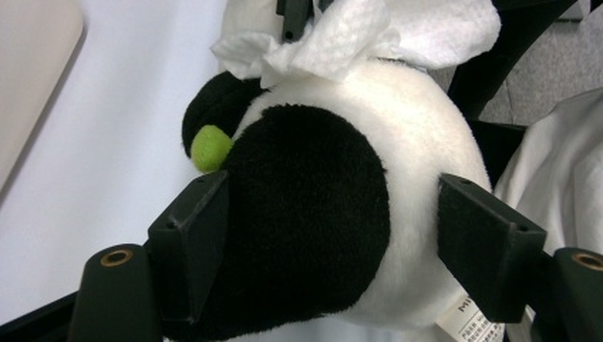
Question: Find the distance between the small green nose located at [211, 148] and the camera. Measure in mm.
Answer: 95 millimeters

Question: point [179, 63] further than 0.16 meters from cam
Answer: yes

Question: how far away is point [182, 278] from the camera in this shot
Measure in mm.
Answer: 65 millimeters

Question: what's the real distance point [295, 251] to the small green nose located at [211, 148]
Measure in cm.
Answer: 4.0 centimeters

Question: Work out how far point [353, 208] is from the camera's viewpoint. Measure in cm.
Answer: 8.8 centimeters

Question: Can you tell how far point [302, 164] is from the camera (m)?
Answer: 0.092 meters

